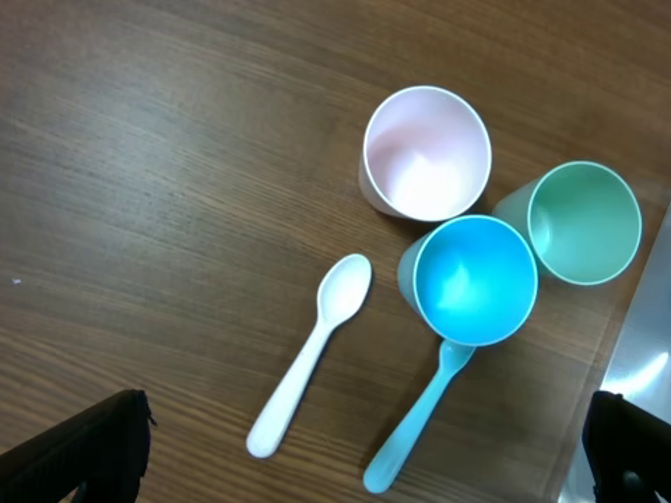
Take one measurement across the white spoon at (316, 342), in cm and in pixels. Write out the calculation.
Actual size ≈ 16.0 cm
Edges: (259, 457), (361, 254)
Size in pixels = √((361 − 259)² + (457 − 254)²) = 227 px
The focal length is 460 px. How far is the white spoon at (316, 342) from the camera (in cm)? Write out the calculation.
Distance from the camera = focal length × actual size / size in pixels = 460 × 16.0 / 227 = 32.4 cm
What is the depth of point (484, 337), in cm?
26.6
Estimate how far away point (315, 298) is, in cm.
33.1
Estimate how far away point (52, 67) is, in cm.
30.5
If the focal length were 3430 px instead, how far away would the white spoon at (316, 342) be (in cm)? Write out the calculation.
Distance from the camera = focal length × actual size / size in pixels = 3430 × 16.0 / 227 = 241.8 cm
